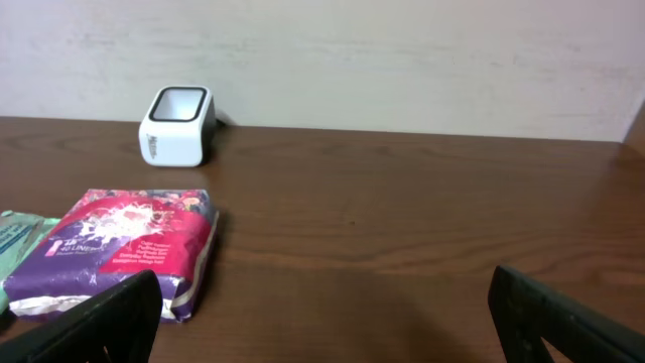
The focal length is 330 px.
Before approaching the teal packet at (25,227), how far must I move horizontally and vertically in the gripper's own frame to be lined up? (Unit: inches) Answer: 11.0 inches to the left; 3.8 inches down
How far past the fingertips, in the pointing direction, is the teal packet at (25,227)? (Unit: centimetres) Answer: 18.7 centimetres
